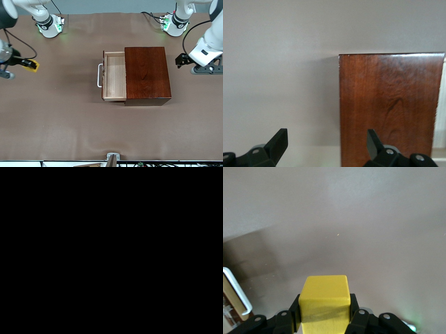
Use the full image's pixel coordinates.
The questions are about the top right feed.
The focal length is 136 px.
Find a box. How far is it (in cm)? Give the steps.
Location: (390, 108)
Edges: (340, 110), (436, 109)
Apparent span = sqrt((436 - 340)^2 + (110 - 109)^2) = 96 px
True span ≈ 25.3 cm
Distance from the camera = focal length * true span / apparent span = 136 * 25.3 / 96 = 35.8 cm
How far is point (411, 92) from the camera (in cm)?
34.6
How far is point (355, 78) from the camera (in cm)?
34.5
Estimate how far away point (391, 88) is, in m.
0.347
